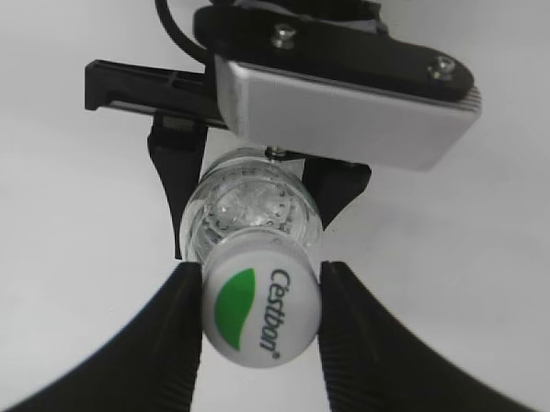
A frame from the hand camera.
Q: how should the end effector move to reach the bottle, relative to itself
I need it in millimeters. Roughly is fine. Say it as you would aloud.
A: left three millimetres, up sixteen millimetres, forward six millimetres
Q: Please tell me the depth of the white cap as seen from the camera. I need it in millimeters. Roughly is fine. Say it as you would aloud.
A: one hundred nine millimetres
